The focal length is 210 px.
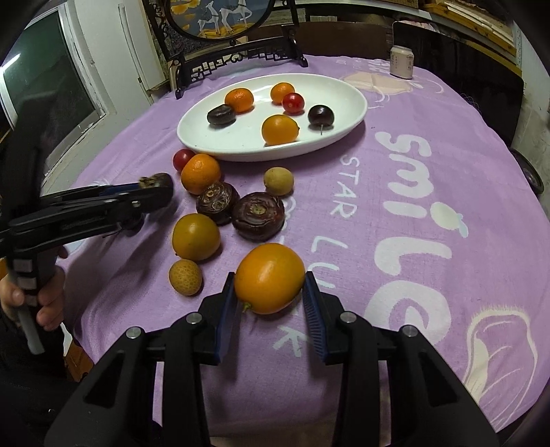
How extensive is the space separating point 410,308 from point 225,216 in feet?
0.504

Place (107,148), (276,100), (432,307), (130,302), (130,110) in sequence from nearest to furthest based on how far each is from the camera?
(432,307), (130,302), (276,100), (107,148), (130,110)

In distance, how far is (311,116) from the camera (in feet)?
0.721

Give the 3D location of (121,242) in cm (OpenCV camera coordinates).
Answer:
(-16.1, 1.9, 18.4)

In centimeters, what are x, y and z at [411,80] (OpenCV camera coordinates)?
(34.3, -35.4, 34.3)

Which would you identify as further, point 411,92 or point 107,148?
point 107,148

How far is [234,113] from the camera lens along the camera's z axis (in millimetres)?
266

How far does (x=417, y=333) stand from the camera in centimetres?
6.0

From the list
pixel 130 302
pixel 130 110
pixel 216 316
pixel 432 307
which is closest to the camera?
pixel 216 316

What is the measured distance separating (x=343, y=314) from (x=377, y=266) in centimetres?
7.2

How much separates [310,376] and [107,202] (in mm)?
158

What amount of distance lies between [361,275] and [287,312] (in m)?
0.055

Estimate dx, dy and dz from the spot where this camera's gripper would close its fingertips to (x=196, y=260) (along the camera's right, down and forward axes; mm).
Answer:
(-57, -10, 19)

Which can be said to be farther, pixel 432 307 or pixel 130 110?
pixel 130 110

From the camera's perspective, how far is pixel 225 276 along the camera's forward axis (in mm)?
147

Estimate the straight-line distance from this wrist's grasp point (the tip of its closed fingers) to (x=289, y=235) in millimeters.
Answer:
43

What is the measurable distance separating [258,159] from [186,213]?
8.5 cm

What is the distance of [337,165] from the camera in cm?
19.8

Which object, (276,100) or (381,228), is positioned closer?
(381,228)

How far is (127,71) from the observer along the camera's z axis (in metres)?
0.866

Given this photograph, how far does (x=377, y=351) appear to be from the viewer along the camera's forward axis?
2.41 inches

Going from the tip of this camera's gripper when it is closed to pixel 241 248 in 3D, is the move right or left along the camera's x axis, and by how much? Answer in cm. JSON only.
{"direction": "left", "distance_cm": 2.5}

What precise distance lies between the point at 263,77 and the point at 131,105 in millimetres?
1296

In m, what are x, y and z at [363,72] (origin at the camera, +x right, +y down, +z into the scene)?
(0.226, -0.380, 0.390)

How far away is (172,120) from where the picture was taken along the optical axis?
0.355m

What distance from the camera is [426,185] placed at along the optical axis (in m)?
0.162

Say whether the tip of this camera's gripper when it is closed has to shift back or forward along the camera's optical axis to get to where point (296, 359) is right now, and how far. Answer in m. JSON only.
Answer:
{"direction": "back", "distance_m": 0.025}
